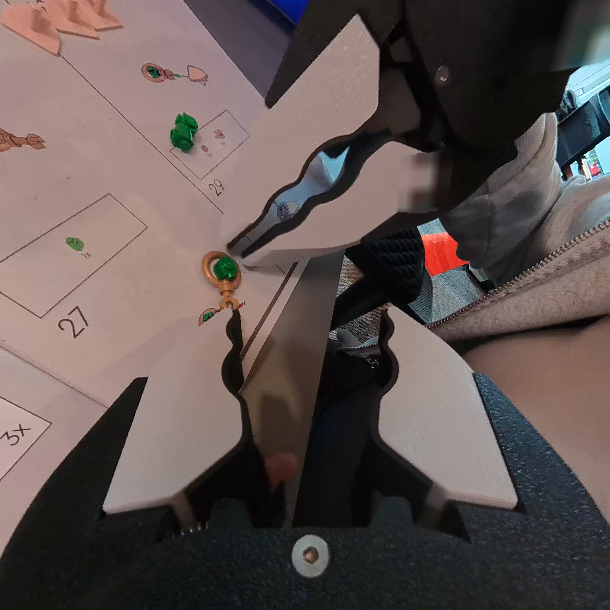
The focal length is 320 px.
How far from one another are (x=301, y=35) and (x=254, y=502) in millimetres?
172

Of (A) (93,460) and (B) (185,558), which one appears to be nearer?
(B) (185,558)

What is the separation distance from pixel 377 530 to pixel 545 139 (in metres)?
0.27

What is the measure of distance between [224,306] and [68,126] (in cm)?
8.7

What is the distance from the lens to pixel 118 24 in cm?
16.2

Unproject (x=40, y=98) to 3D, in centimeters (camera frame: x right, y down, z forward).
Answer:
(-9.5, -7.4, 12.7)

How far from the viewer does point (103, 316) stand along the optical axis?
0.373 ft

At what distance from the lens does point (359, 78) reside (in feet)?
0.40

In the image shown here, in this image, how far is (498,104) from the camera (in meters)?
0.13

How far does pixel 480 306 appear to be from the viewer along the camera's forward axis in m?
0.23

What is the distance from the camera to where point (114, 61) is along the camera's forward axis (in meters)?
0.15

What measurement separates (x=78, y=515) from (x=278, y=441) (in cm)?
9.4

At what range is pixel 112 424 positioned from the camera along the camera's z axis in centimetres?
7.6

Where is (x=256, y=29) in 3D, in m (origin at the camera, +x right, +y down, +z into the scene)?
(-0.033, -0.186, 0.240)

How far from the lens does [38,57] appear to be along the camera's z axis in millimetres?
132

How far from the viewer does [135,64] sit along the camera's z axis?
0.16 m

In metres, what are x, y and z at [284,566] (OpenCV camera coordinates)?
(-0.003, 0.040, 0.045)

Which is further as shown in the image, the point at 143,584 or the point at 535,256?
the point at 535,256

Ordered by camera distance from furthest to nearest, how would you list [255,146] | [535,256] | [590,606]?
1. [535,256]
2. [255,146]
3. [590,606]

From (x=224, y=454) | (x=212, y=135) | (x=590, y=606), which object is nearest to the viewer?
(x=590, y=606)

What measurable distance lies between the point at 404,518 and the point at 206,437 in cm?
4.4

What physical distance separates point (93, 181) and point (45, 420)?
0.09m
